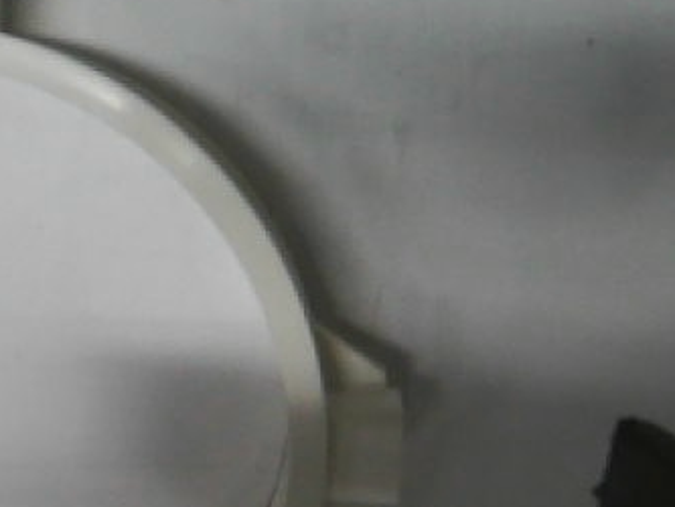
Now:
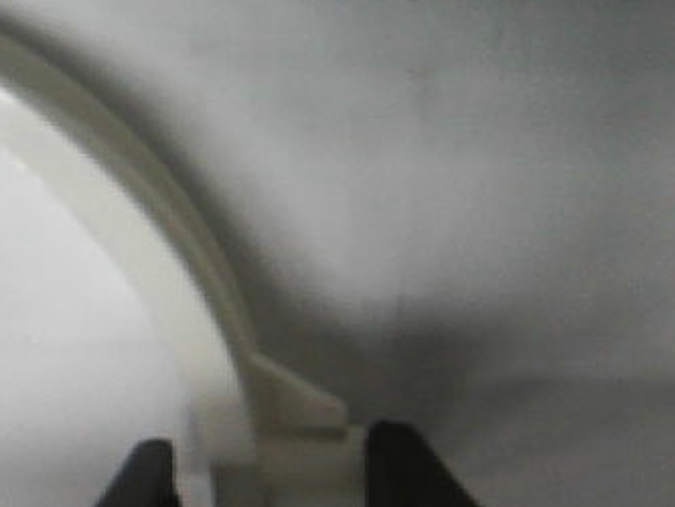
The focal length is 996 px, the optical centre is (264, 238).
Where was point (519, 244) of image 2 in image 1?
[468, 259]
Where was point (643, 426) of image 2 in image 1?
[558, 410]
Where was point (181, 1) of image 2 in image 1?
[232, 63]
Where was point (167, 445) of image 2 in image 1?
on the gripper
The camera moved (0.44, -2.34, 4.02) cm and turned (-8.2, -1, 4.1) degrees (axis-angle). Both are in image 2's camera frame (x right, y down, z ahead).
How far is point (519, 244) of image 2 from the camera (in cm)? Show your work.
Match in image 1: (468, 259)
Lens distortion: small
Without the rotation = (468, 259) rotated by (8.2, 1, -4.1) degrees = (484, 100)
Parallax in y = 100 - 244 = -144 px
Pixels from centre = 100 - 238 = -138 px
Depth = (focal length * move down - pixels from centre * move ahead) / parallax = (996 * (-2.34) - (-138) * 4.02) / (-144) = (-2330.64 - (-554.76)) / (-144) = -1775.88 / (-144) = 12.3 cm
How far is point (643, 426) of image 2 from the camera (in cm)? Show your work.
Match in image 1: (558, 410)
Lens distortion: small
Without the rotation = (558, 410) rotated by (8.2, 1, -4.1) degrees = (580, 245)
Parallax in y = 245 - 426 = -181 px
Pixels from centre = 245 - 238 = 7 px
Depth = (focal length * move down - pixels from centre * move ahead) / parallax = (996 * (-2.34) - 7 * 4.02) / (-181) = (-2330.64 - 28.14) / (-181) = -2358.78 / (-181) = 13.0 cm
